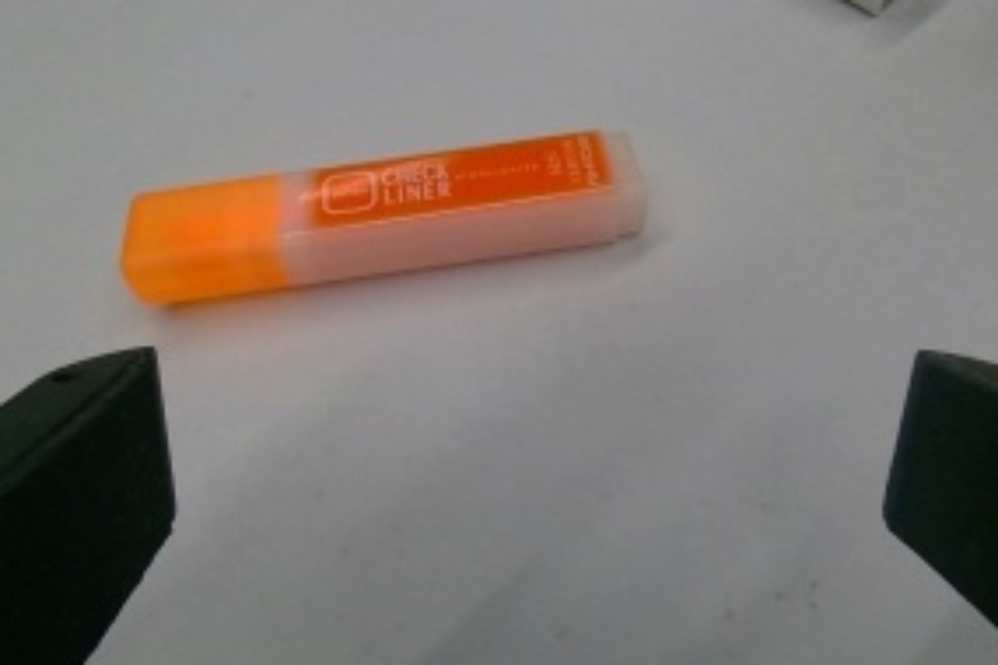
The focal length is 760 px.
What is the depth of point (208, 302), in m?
0.183
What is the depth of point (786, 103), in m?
0.190
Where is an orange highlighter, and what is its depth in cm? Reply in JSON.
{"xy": [527, 197], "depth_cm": 16.5}
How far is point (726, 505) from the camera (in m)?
0.142
